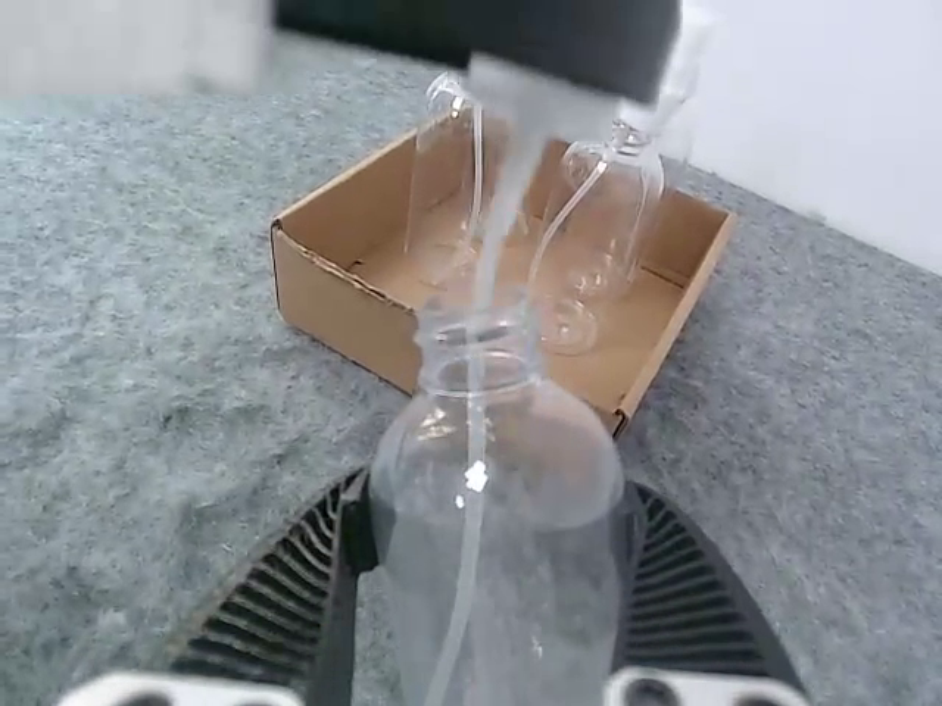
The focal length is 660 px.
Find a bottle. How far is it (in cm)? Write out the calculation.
Pixel: (505, 555)
Opposite edges: (372, 519), (629, 487)
Size in the image = sqrt((629 - 372)**2 + (519 - 487)**2) = 259 px
Actual size ~ 4.7 cm
Distance from the camera = focal length * actual size / size in the image = 660 * 4.7 / 259 = 12.0 cm
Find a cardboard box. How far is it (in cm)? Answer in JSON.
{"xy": [348, 287], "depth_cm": 26.5}
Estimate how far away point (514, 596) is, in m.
0.114
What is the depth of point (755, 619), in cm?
8.6
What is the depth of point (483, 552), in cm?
11.2
